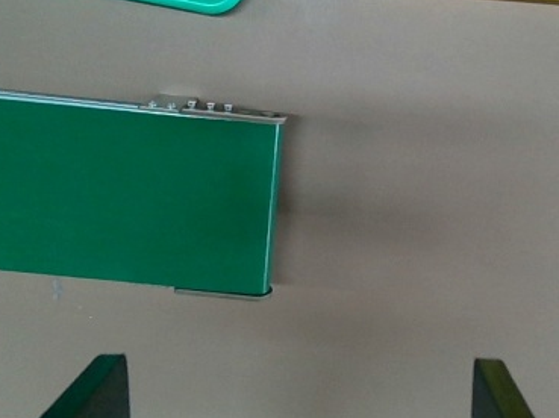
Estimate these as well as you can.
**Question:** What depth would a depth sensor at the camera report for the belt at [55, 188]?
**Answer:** Roughly 47cm.

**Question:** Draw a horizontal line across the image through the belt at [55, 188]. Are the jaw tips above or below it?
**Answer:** Below.

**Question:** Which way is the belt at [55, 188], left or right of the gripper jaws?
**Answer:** Left.

